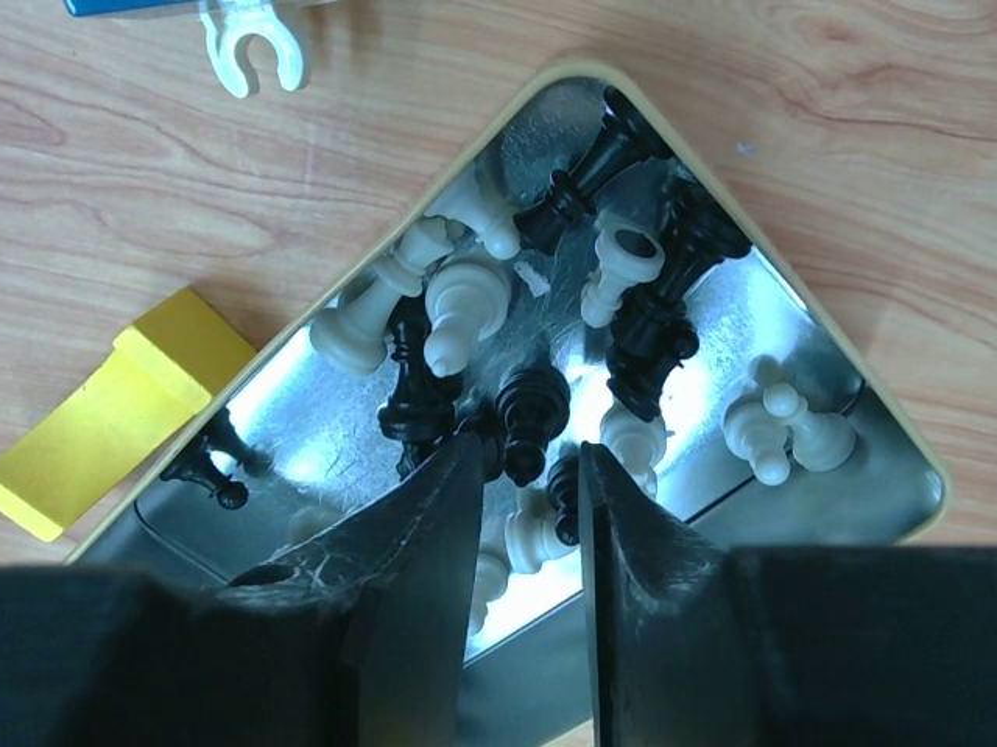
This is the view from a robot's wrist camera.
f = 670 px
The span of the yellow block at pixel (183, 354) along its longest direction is 0.078 meters.
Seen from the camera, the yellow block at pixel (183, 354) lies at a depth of 0.155 meters.
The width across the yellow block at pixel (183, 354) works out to 0.024 meters.
